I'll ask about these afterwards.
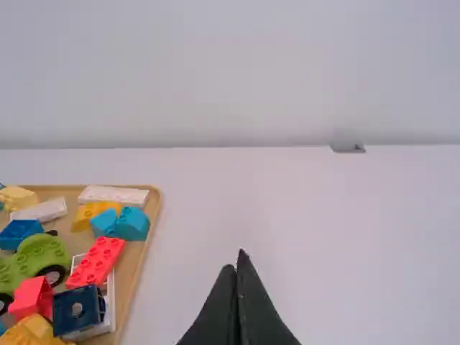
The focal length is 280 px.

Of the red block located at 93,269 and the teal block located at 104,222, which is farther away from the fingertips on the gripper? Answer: The teal block
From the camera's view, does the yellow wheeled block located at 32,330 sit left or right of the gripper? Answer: Left
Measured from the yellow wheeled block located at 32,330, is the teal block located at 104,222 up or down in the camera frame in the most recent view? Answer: Up
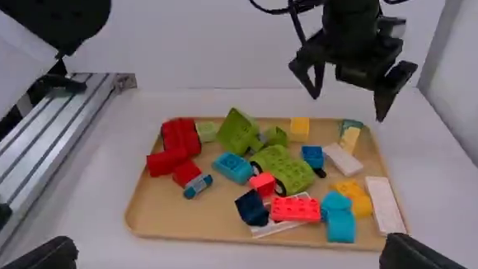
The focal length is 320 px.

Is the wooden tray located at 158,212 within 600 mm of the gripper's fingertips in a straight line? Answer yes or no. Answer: Yes
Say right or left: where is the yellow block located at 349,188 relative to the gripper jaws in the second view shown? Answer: Right
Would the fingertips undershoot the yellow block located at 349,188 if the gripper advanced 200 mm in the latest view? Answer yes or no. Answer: Yes
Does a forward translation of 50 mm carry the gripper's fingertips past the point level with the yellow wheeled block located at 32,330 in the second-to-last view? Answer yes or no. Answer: No
